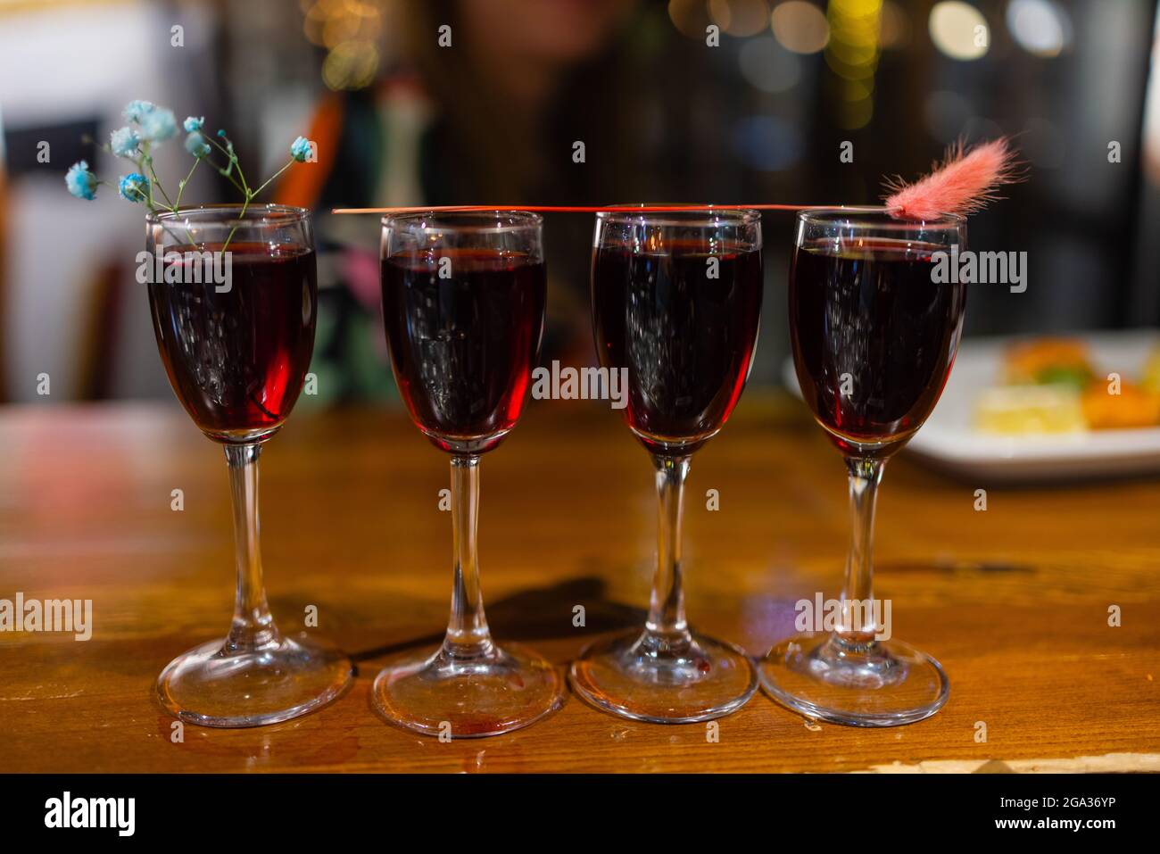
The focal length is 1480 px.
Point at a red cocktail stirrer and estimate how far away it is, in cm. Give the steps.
Location: (901, 202)
Edges: (331, 211), (1017, 178)
Size in pixels = √((1017 − 331)² + (211 − 178)²) = 687 px
Actual size ≈ 18.5 cm
Depth = focal length × actual size / size in pixels = 1480 × 18.5 / 687 = 39.9 cm
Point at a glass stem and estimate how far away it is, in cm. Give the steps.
Location: (248, 556)
Edges: (242, 444), (253, 649)
Size in pixels = √((253 − 242)² + (649 − 444)²) = 205 px
Actual size ≈ 5.9 cm
Depth = focal length × actual size / size in pixels = 1480 × 5.9 / 205 = 42.6 cm
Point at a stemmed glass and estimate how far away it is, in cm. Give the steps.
Location: (467, 416)
Edges: (462, 216), (467, 736)
Size in pixels = √((467 − 462)² + (736 − 216)²) = 520 px
Actual size ≈ 14.1 cm
Depth = focal length × actual size / size in pixels = 1480 × 14.1 / 520 = 40.1 cm
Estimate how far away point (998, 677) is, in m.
0.418
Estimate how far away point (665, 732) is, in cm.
39.1
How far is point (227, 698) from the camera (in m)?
0.405
